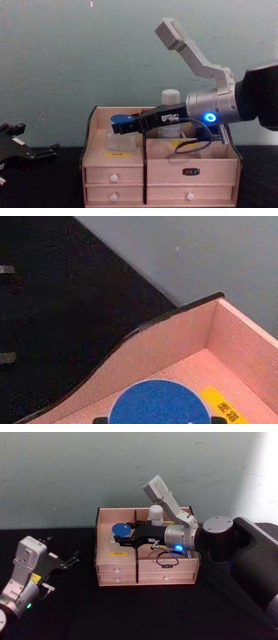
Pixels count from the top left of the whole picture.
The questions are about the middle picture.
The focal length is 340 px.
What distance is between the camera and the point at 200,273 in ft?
1.36

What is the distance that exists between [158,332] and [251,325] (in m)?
0.07

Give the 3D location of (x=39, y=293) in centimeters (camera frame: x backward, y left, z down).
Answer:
(-48.2, 14.2, -3.7)

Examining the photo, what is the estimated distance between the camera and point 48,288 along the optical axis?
0.49 meters

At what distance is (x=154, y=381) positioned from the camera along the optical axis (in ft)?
0.54

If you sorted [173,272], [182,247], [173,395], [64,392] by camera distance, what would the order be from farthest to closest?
1. [173,272]
2. [182,247]
3. [64,392]
4. [173,395]

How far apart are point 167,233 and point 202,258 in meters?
0.07

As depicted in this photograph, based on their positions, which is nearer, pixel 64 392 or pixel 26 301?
pixel 64 392

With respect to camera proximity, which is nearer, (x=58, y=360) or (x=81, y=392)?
(x=81, y=392)

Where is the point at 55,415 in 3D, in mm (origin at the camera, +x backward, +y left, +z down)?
(-230, 58, 65)

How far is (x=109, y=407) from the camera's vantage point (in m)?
0.24

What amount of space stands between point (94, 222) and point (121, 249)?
9.5cm

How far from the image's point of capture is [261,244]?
0.32 meters

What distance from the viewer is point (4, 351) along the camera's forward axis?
397 millimetres

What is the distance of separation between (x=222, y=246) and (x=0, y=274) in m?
0.23

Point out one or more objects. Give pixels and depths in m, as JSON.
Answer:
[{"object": "yellow label", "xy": [230, 410], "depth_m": 0.246}]

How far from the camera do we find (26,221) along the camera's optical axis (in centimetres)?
64.9

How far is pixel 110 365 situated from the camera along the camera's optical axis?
0.763 feet
